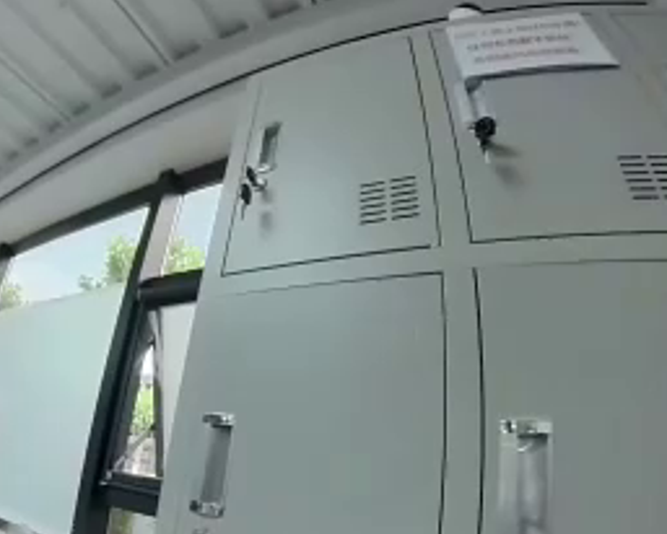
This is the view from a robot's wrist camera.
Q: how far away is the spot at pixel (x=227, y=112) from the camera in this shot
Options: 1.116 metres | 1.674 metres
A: 1.674 metres
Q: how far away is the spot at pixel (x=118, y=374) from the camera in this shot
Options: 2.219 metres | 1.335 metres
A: 1.335 metres
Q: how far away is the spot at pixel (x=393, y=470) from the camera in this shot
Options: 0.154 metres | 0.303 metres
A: 0.303 metres
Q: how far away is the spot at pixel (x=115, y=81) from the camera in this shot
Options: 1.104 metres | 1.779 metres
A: 1.779 metres
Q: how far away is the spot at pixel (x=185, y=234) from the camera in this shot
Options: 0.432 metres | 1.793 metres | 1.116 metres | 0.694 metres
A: 1.793 metres
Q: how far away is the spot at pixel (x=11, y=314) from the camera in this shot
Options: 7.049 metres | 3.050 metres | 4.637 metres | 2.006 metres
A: 2.006 metres
